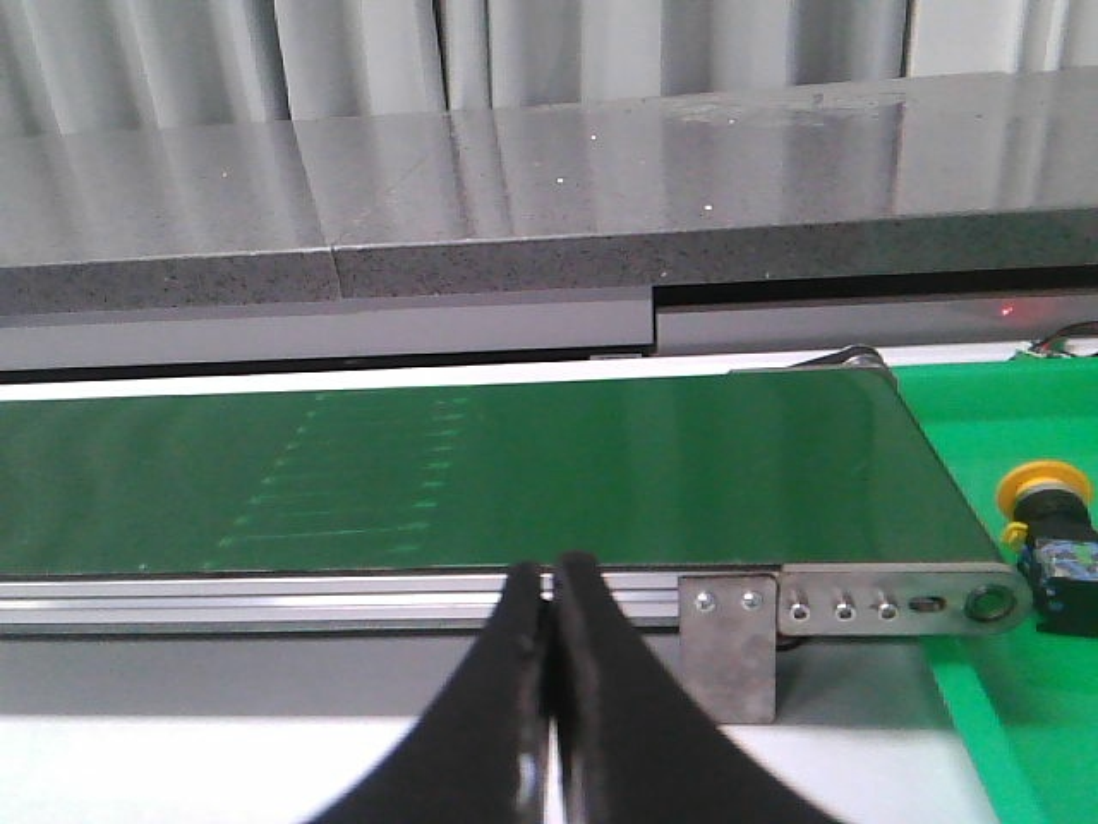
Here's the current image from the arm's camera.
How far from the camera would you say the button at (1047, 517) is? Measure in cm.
About 36.5 cm
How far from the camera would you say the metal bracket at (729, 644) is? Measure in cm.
About 30.3 cm
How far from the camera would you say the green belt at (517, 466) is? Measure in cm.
About 36.5 cm
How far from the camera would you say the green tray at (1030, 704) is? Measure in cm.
About 31.4 cm
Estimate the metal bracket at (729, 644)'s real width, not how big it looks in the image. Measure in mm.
About 33 mm
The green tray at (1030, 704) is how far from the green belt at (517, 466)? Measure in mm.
About 214 mm
